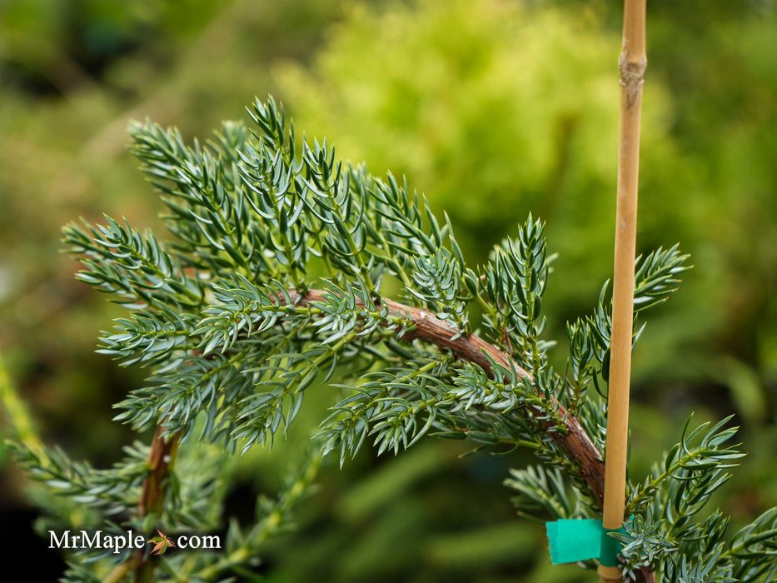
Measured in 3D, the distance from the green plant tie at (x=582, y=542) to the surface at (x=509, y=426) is 1.6 in.
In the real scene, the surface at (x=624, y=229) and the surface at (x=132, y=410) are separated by 6.1 in, point to point.
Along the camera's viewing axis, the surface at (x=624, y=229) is 9.8 in out.
